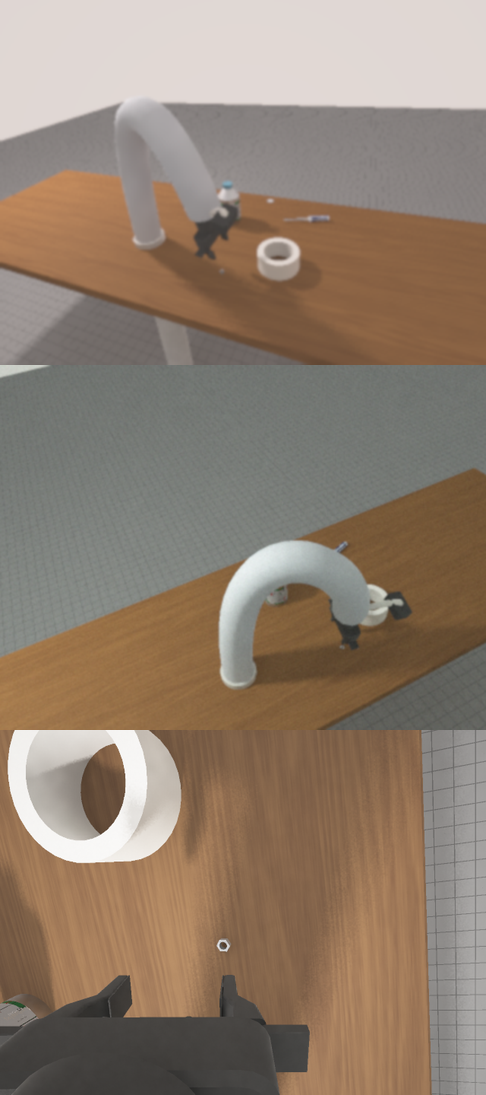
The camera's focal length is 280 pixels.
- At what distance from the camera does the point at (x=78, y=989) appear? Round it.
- Roughly 28 cm
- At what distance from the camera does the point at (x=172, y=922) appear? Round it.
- Roughly 24 cm
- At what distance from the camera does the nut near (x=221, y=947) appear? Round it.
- Roughly 23 cm
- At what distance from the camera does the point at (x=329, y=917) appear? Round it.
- Roughly 21 cm
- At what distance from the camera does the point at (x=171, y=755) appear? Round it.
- Roughly 21 cm
